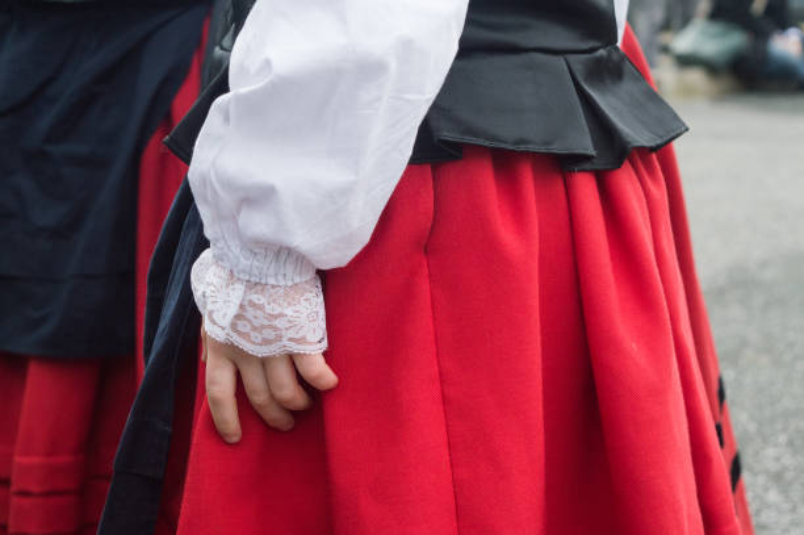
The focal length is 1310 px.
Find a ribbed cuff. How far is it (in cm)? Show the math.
Pixel: (264, 263)
Edges: (212, 251), (314, 274)
Span in the image = sqrt((314 - 212)^2 + (274 - 251)^2) = 105 px
Actual span ≈ 6.8 cm
Depth = focal length * actual span / span in the image = 1310 * 6.8 / 105 = 84.8 cm
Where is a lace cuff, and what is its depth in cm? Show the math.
Pixel: (259, 310)
Edges: (192, 285), (326, 334)
Span in the image = sqrt((326 - 192)^2 + (334 - 285)^2) = 143 px
Actual span ≈ 9.4 cm
Depth = focal length * actual span / span in the image = 1310 * 9.4 / 143 = 86.1 cm
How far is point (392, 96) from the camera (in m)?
0.830
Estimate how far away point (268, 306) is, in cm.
85.9
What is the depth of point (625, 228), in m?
0.933
